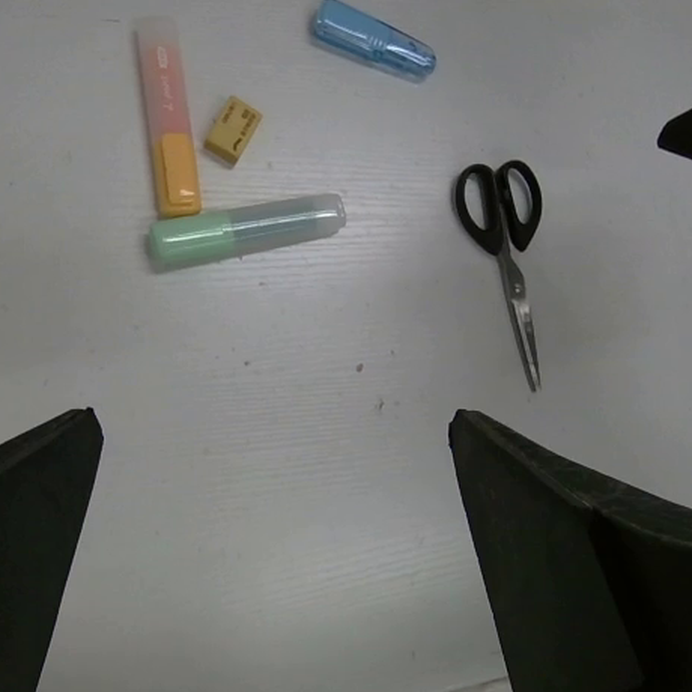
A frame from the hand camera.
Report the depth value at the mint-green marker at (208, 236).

32.7 cm

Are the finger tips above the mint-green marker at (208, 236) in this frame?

No

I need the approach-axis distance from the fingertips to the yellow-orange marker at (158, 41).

27.2 cm

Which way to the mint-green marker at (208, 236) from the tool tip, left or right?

Left

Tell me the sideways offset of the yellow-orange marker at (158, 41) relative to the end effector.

7.3 cm to the left

